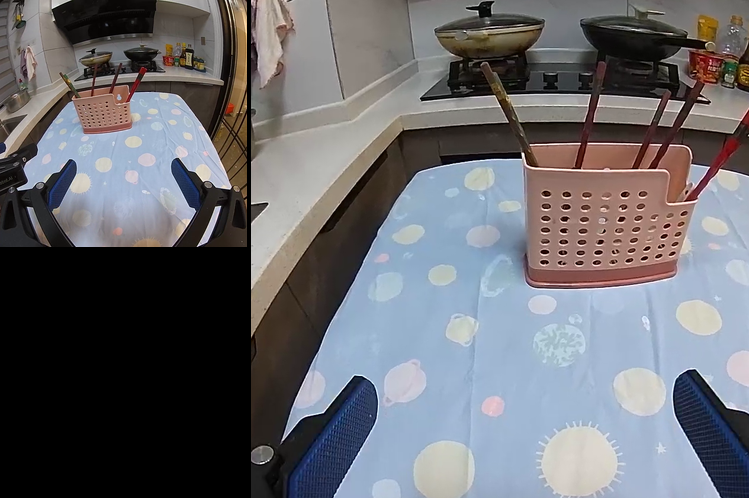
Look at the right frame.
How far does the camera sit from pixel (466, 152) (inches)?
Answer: 33.6
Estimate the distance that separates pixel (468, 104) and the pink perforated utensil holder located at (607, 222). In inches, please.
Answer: 22.8
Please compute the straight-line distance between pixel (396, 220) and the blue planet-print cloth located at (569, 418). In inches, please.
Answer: 14.8
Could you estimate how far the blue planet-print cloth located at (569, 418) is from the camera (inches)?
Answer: 11.0
